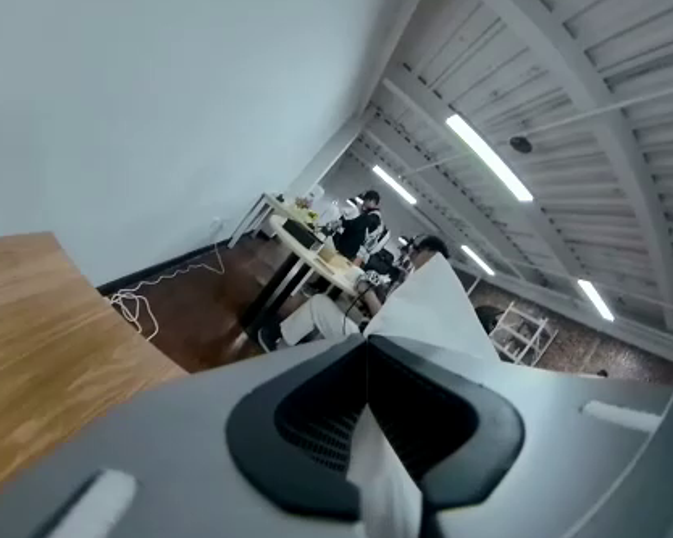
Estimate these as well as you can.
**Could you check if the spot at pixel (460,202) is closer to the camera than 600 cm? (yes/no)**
yes

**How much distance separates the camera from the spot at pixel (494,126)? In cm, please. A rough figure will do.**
around 206 cm

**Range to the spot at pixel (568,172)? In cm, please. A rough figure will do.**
around 177 cm

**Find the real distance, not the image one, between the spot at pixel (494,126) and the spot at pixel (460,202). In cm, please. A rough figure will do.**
around 216 cm

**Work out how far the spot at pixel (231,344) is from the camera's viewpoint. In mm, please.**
around 1484 mm

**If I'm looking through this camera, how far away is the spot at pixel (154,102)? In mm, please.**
around 525 mm

